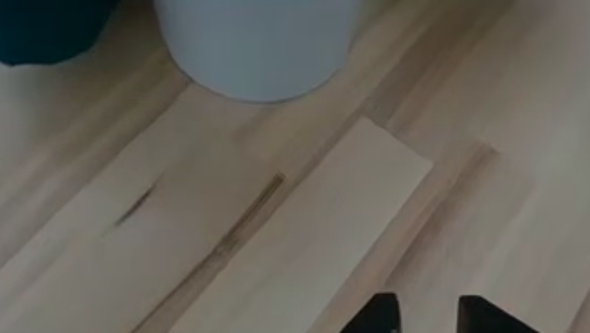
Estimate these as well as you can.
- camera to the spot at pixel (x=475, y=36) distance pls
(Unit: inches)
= 12.1
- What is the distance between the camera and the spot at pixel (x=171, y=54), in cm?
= 28.9
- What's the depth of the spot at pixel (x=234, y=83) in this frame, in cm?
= 27.0
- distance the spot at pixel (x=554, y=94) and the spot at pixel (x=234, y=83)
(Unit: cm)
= 16.3
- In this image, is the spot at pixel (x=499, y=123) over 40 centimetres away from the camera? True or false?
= false
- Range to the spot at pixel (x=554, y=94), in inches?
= 11.6
